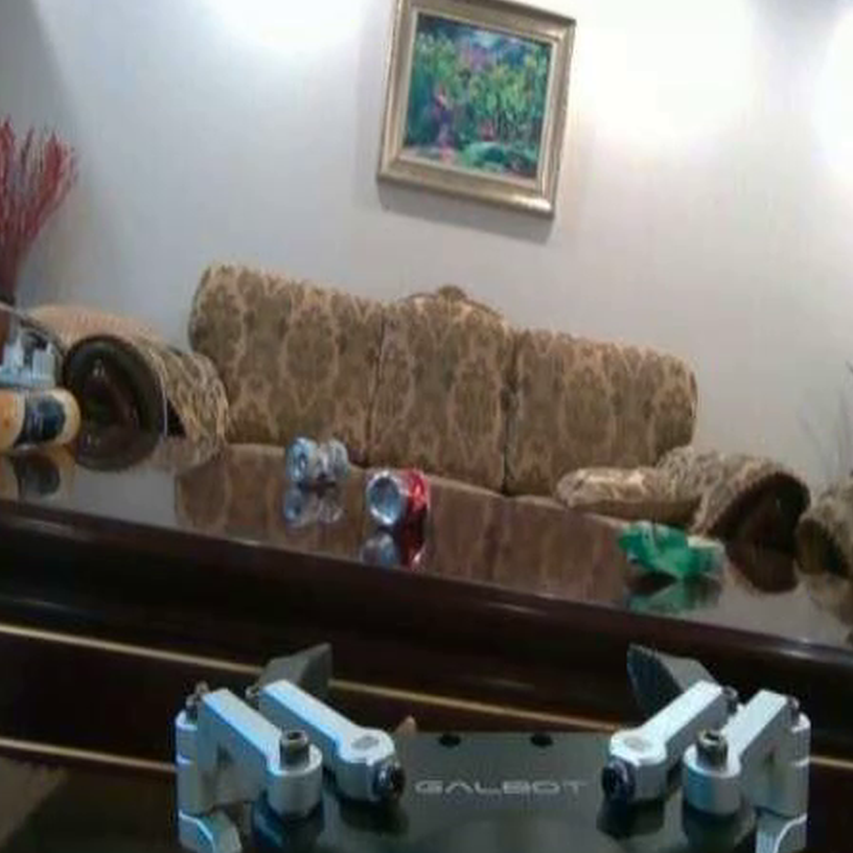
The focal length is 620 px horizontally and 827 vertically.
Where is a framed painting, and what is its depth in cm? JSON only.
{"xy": [478, 69], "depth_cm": 273.3}
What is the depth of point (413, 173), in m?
2.730
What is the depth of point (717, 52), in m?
2.790
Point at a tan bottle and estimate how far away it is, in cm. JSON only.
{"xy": [2, 418], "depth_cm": 79.6}
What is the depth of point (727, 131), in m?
2.807
